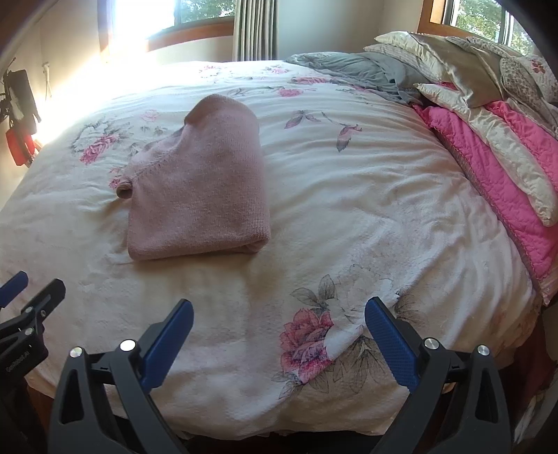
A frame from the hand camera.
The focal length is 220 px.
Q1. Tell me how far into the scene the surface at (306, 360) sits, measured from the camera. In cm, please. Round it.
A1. I'd estimate 22 centimetres.

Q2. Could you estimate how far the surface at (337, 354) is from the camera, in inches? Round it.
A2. It's 8 inches away.

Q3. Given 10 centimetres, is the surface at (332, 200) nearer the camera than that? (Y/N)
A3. N.

